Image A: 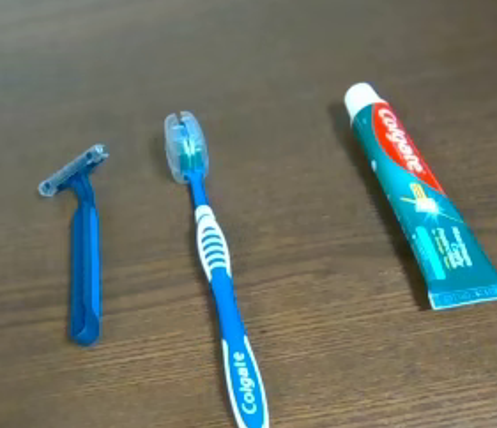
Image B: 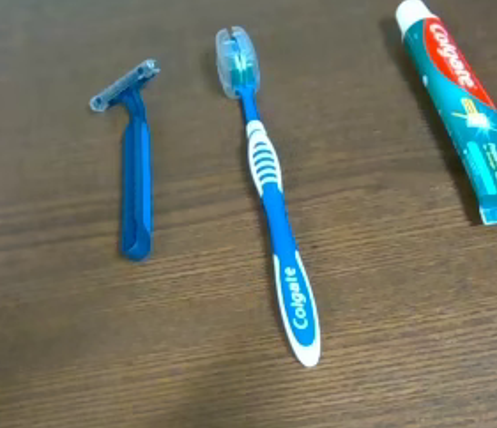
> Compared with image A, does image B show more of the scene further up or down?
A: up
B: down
B: down
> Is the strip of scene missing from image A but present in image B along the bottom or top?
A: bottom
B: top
A: bottom
